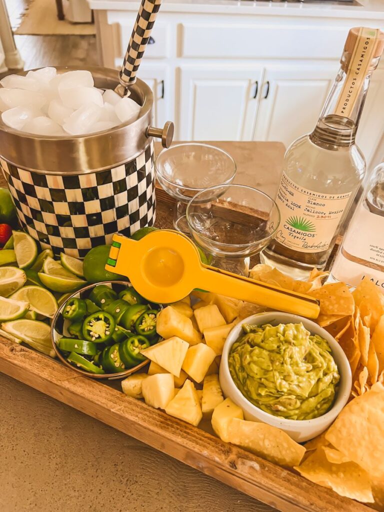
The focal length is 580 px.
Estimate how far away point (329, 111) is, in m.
0.544
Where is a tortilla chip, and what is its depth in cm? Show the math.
Location: (338, 476)
Edge pixels: (304, 462), (371, 492)
Size in the image = √((371 − 304)² + (492 − 462)²) = 73 px
True size ≈ 5.7 cm
Depth = focal length × true size / size in the image = 580 × 5.7 / 73 = 45.3 cm
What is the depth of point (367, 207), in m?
0.542
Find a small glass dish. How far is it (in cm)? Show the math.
Location: (232, 224)
Edge pixels: (186, 217), (275, 231)
Size in the image = √((275 − 186)² + (231 − 217)²) = 90 px
True size ≈ 10.1 cm
Depth = focal length × true size / size in the image = 580 × 10.1 / 90 = 65.1 cm
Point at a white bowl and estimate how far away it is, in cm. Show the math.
Location: (281, 423)
Edge pixels: (230, 332), (335, 419)
Size in the image = √((335 − 230)² + (419 − 332)²) = 136 px
True size ≈ 11.2 cm
Depth = focal length × true size / size in the image = 580 × 11.2 / 136 = 47.8 cm
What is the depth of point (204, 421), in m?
0.504
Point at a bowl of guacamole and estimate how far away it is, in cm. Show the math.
Location: (285, 373)
Edge pixels: (230, 334), (340, 410)
Size in the image = √((340 − 230)² + (410 − 334)²) = 134 px
True size ≈ 11.0 cm
Depth = focal length × true size / size in the image = 580 × 11.0 / 134 = 47.6 cm
